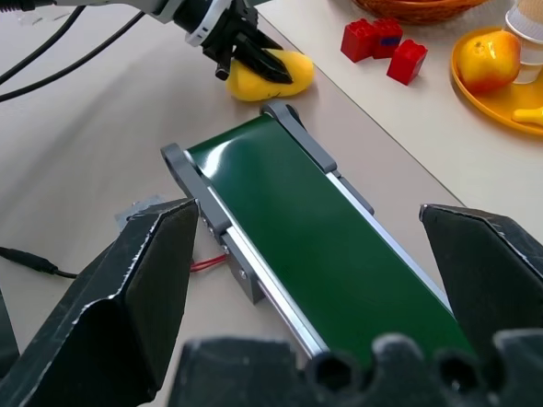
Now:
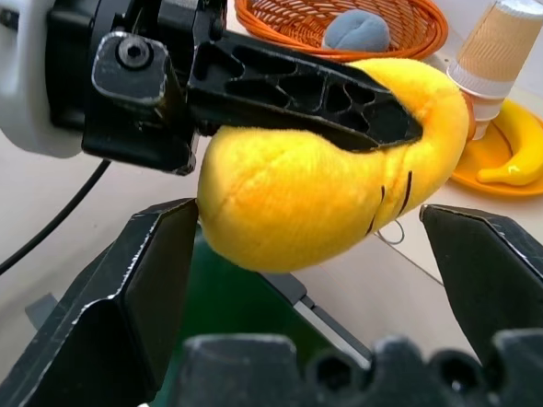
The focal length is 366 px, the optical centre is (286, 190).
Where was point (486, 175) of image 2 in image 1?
[520, 115]
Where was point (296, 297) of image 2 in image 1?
[330, 173]
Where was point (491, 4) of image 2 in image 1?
out of view
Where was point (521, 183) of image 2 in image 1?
out of view
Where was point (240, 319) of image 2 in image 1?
[291, 180]
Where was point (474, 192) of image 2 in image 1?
[507, 129]
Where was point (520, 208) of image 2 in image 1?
out of view
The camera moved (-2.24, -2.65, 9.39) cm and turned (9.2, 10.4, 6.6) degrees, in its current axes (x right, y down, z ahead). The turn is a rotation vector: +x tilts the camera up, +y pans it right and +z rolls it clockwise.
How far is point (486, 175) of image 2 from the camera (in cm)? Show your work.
In image 1: (520, 115)
Lens distortion: small
With the camera's turn undone = (520, 115) rotated by (-9.2, -10.4, -6.6) degrees = (426, 159)
Shift in x = 426 − 486 = -60 px
Pixels from centre = 426 − 286 = 140 px
Depth = (focal length × move right − pixels from centre × move ahead) / shift = (366 × (-2.24) − 140 × 9.39) / (-60) = (-819.84 − 1314.6) / (-60) = -2134.44 / (-60) = 35.6 cm
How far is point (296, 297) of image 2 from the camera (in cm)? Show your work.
In image 1: (330, 173)
Lens distortion: small
With the camera's turn undone = (330, 173) rotated by (-9.2, -10.4, -6.6) degrees = (265, 231)
Shift in y = 231 − 297 = -66 px
Pixels from centre = 231 − 190 = 41 px
Depth = (focal length × move down − pixels from centre × move ahead) / shift = (366 × (-2.65) − 41 × 9.39) / (-66) = (-969.9 − 384.99) / (-66) = -1354.89 / (-66) = 20.5 cm
